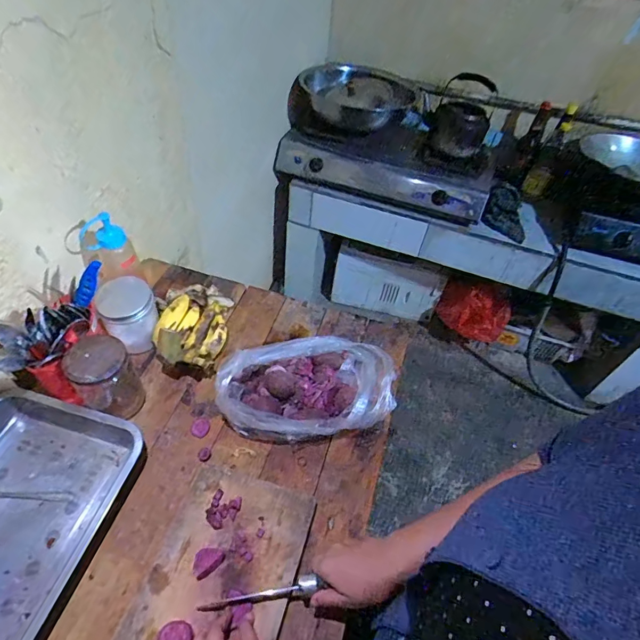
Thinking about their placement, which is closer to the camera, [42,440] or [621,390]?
[42,440]

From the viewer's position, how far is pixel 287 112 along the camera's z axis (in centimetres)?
142.5

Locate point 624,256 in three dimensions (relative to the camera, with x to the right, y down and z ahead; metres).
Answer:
(0.953, -0.199, 1.330)

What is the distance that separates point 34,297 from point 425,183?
1.150 meters

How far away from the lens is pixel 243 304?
33.03 inches

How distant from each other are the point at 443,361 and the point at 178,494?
54.43 inches

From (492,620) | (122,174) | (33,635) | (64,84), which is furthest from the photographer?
(122,174)

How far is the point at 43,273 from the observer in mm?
671

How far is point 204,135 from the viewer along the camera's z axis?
158.2 centimetres

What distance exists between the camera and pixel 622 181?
54.13 inches

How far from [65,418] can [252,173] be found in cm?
124.0

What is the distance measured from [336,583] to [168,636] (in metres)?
0.197

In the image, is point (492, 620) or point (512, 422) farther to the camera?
point (512, 422)

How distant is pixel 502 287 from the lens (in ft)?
5.178

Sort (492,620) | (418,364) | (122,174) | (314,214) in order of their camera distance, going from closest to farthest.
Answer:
(492,620) → (122,174) → (314,214) → (418,364)

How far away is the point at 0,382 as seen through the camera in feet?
2.068

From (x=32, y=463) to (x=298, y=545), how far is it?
40.5 centimetres

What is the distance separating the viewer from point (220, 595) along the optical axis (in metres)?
0.527

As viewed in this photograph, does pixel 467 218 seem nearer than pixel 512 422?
Yes

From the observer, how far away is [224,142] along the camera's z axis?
158.7 centimetres

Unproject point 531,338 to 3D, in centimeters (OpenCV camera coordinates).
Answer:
(85.1, 7.4, 171.5)

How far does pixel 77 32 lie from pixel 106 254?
32.2cm

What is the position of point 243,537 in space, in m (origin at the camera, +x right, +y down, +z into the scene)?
(-0.102, 0.292, 0.571)
